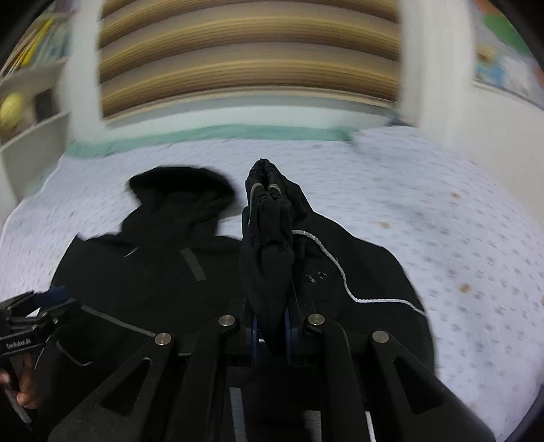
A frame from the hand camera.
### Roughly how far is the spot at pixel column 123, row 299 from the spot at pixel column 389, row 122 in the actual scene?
About 1092 mm.

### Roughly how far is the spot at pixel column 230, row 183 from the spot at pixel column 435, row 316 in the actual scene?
About 485 mm.

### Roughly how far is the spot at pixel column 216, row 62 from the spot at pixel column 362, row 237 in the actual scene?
About 837 mm.

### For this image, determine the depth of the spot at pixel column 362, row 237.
About 398 mm.

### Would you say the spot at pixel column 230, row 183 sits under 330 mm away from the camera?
Nope.

